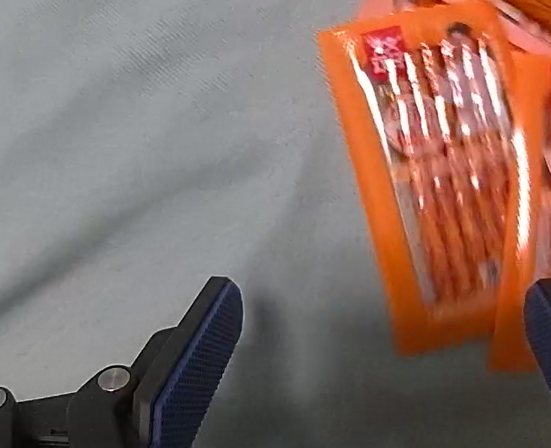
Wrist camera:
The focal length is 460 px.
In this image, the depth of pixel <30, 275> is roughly 16.1 centimetres.
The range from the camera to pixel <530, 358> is 13.6 centimetres.
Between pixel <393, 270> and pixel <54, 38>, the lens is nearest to pixel <393, 270>.
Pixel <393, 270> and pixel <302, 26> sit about 9.2 centimetres from each other.
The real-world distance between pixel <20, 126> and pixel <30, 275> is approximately 5.9 centimetres.
